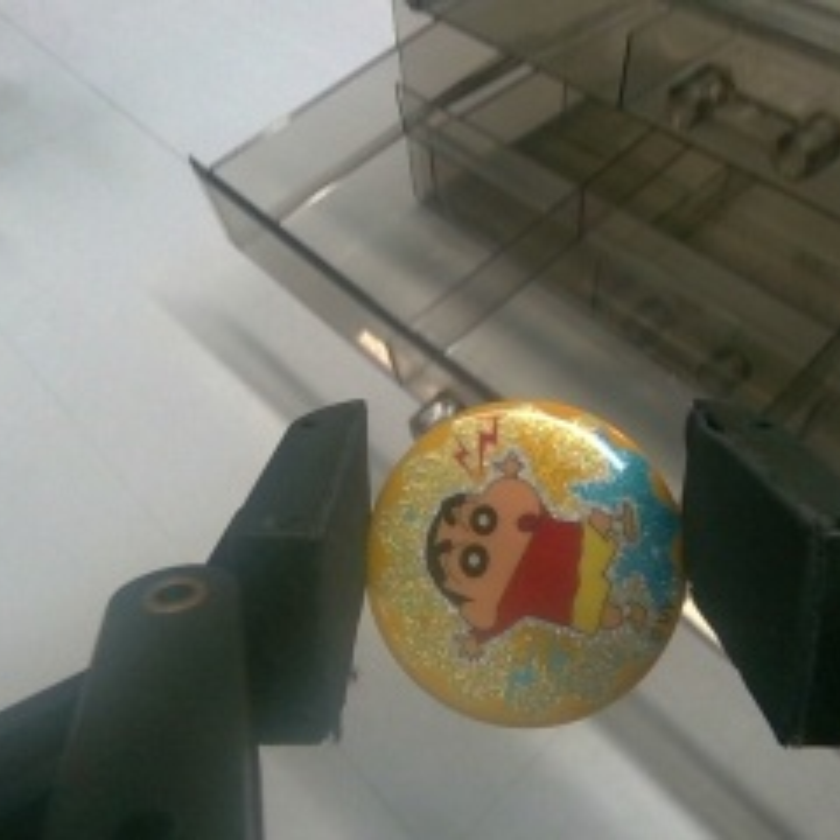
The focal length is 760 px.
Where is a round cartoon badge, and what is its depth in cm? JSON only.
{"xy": [526, 568], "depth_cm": 8.6}
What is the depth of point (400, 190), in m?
0.279
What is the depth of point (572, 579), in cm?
8.6
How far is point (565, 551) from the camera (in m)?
0.087
